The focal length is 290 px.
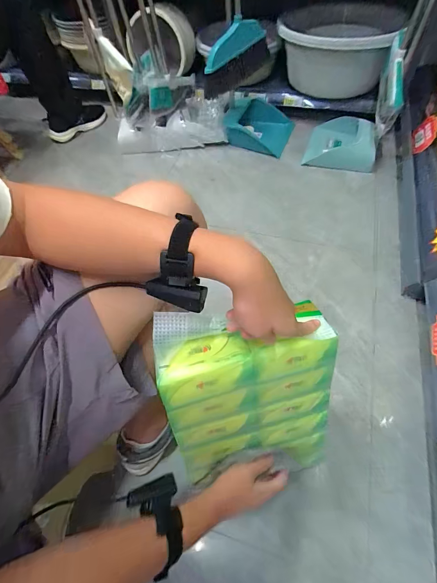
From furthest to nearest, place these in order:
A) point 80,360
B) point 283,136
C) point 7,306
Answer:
point 283,136
point 80,360
point 7,306

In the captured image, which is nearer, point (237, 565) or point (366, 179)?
point (237, 565)

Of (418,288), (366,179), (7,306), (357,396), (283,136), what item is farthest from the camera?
(283,136)

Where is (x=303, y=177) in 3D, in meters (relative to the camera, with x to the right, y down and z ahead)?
(0.314, -0.420, 1.079)

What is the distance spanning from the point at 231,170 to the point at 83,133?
692mm

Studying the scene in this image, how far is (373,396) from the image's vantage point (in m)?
0.69

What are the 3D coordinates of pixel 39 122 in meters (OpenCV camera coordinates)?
(-0.764, -0.720, 1.254)

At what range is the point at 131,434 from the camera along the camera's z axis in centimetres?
56.4

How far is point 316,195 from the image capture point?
100.9 cm

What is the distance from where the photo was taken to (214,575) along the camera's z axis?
56.2cm

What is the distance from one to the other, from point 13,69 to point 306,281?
149.8cm

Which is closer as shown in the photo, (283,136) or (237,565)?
(237,565)

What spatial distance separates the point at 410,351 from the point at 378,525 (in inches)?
15.09

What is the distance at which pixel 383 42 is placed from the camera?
943 mm

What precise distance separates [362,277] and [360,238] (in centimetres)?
13.1

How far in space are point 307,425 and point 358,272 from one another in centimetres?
51.4

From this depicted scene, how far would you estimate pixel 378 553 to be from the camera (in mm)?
538

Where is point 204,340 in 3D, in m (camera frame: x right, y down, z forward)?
(-0.020, 0.071, 0.419)

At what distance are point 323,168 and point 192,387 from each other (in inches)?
39.79

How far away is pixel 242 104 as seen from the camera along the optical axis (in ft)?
3.85

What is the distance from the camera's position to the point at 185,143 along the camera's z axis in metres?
1.18

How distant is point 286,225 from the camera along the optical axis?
0.97 m

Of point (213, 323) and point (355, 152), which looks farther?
point (355, 152)
